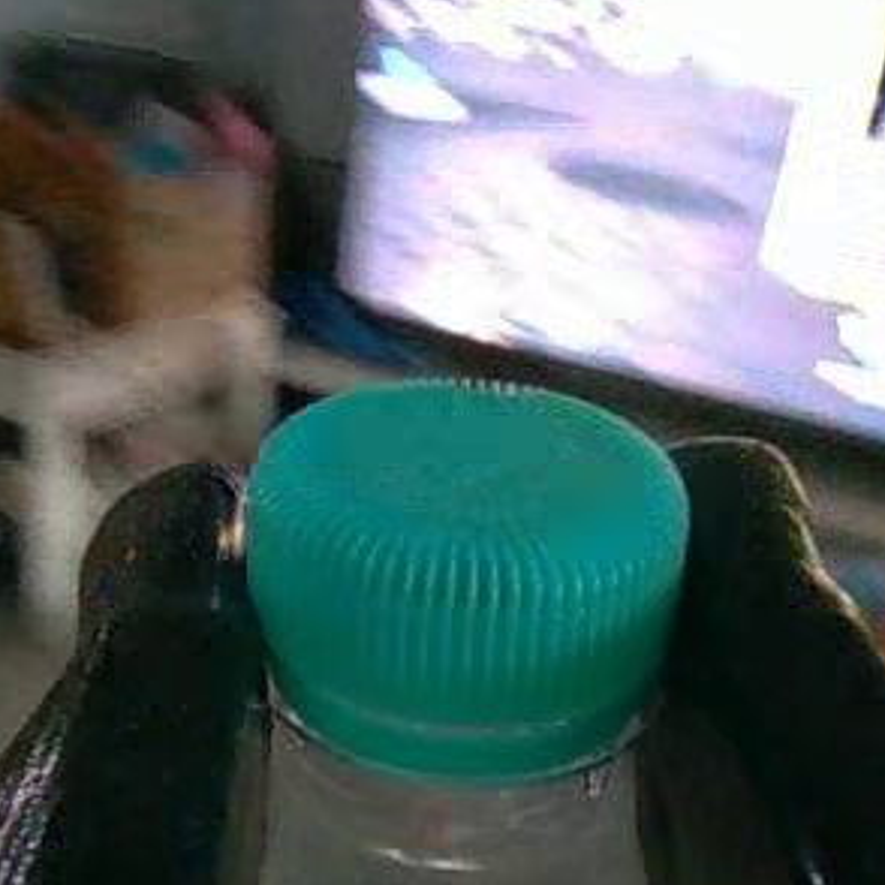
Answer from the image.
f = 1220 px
grip width for the ribbed teal cap:
27 mm.
